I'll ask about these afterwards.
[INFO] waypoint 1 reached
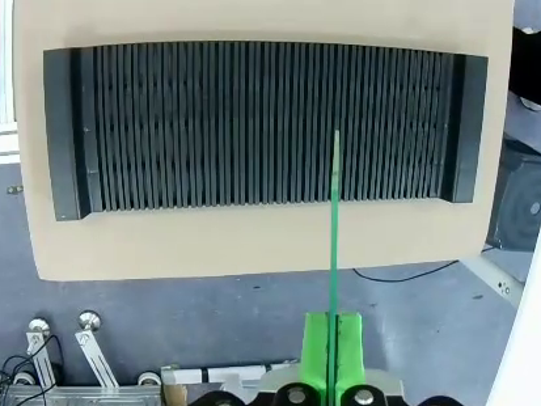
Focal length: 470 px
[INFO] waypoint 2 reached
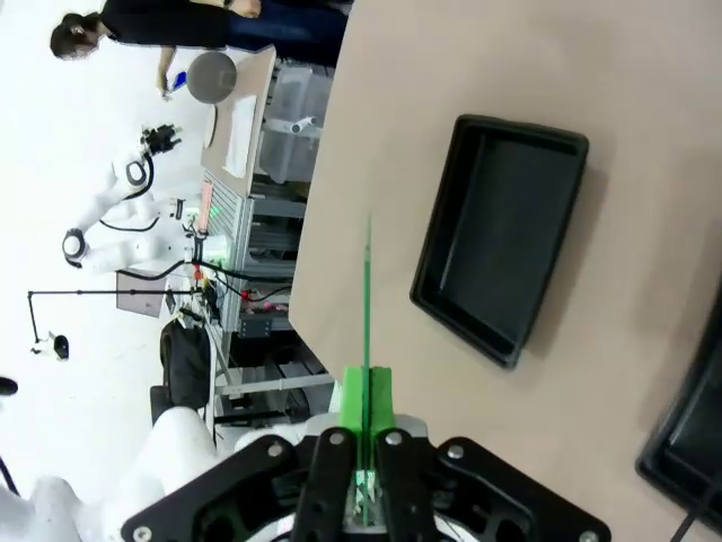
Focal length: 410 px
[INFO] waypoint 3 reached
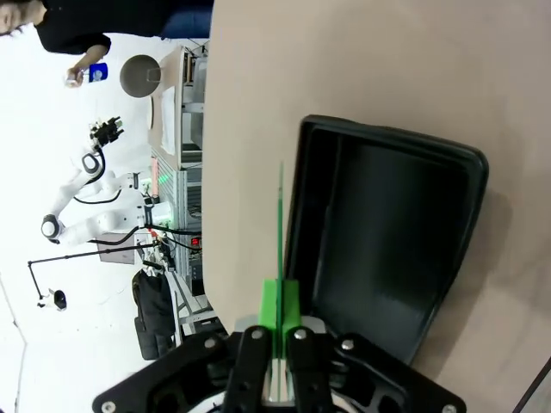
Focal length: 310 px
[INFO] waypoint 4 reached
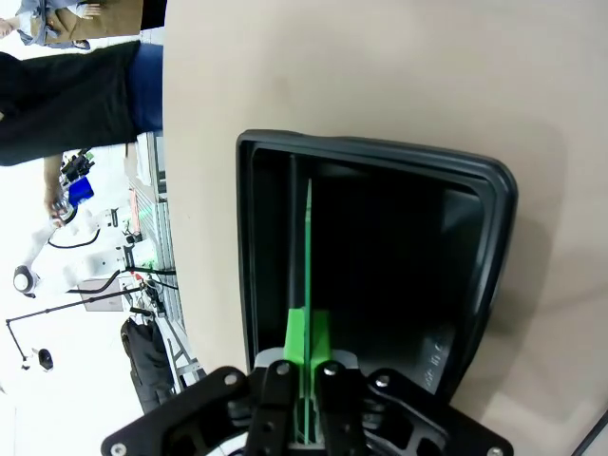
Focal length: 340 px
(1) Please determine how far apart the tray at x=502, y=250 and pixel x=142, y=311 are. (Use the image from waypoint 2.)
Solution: 2.81 m
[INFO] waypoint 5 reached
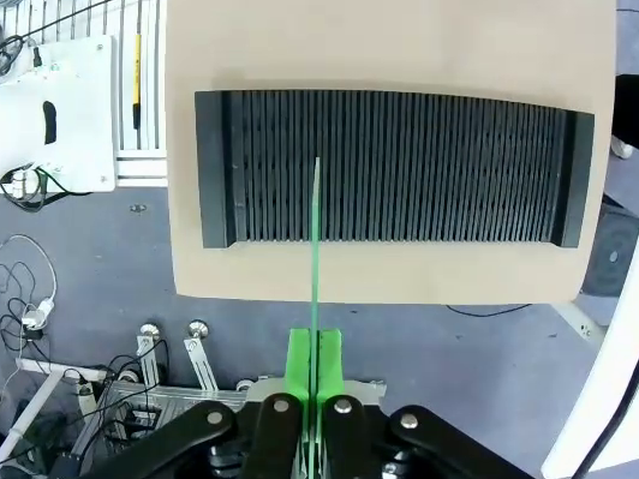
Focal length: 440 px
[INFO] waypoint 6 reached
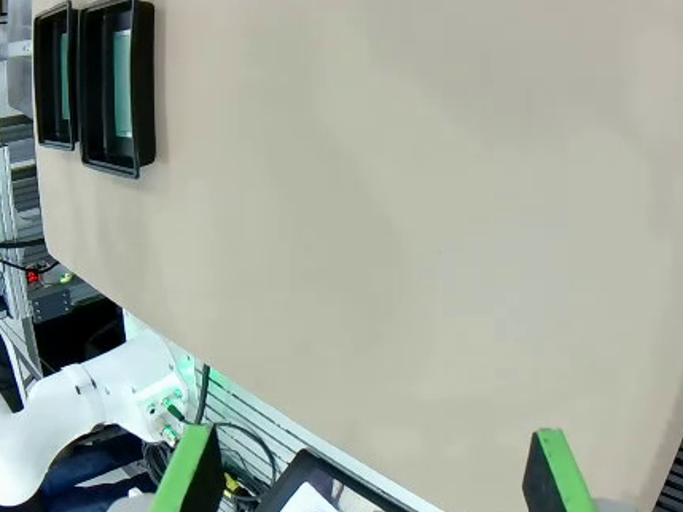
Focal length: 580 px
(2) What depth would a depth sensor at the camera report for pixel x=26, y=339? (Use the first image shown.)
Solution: 1.53 m
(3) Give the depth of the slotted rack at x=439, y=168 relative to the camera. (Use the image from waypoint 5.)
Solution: 0.49 m
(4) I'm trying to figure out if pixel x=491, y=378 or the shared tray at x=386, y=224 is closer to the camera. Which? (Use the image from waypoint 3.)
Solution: Pixel x=491, y=378
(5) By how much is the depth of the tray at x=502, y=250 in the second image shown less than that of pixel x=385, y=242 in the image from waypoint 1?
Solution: 0.24 m
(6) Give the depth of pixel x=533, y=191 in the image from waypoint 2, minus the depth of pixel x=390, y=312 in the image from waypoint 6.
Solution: -0.08 m
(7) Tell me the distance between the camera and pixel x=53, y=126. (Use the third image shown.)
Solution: 2.10 m
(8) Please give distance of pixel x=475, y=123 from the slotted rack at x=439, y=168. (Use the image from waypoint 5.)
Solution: 0.07 m
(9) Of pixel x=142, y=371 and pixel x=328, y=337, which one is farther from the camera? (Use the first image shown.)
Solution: Pixel x=142, y=371
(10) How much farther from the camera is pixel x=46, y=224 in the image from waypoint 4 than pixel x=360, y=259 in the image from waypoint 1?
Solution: 0.66 m
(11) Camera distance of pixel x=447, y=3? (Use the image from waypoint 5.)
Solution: 0.45 m
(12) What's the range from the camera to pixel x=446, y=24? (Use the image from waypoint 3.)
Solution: 0.13 m
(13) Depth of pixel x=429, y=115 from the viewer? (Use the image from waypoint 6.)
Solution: 0.34 m
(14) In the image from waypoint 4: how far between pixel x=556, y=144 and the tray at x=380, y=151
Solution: 0.06 m
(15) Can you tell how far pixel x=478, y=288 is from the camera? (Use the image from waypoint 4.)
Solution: 0.09 m
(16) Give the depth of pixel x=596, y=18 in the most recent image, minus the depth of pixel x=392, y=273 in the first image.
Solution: -1.41 m
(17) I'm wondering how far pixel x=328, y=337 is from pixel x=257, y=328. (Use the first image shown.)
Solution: 1.57 m
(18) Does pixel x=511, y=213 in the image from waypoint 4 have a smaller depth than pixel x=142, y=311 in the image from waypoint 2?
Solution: Yes
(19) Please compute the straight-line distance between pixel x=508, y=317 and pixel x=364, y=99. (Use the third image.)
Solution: 0.17 m
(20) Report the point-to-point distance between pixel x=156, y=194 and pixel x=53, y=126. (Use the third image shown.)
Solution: 1.26 m
